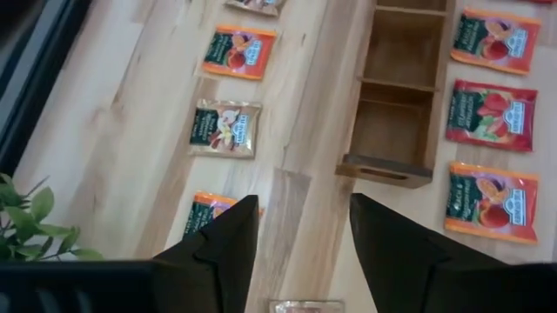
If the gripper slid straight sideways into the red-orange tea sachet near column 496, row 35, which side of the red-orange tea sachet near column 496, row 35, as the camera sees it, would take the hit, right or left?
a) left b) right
a) left
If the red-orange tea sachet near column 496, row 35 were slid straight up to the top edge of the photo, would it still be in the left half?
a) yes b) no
b) no
